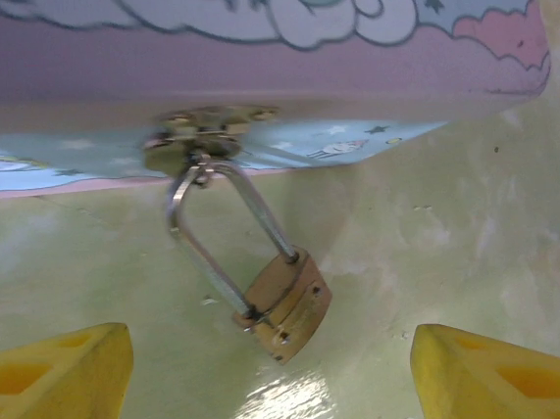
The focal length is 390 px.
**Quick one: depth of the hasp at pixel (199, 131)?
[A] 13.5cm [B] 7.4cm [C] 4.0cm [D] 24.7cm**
B

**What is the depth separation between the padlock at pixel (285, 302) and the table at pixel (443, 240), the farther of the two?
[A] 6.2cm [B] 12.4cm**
A

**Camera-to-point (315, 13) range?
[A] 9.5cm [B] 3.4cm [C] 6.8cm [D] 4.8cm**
C

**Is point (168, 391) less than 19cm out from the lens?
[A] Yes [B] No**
A

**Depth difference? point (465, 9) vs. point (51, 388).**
2.4cm.

